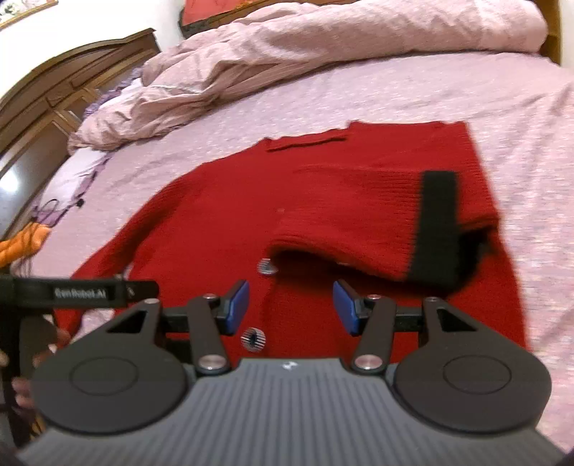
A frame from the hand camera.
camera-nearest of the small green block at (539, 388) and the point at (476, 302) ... not visible
rumpled duvet in frame ... yes
the pink flowered bedsheet at (412, 93) z distance from camera ... 16.1 inches
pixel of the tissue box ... tissue box not found
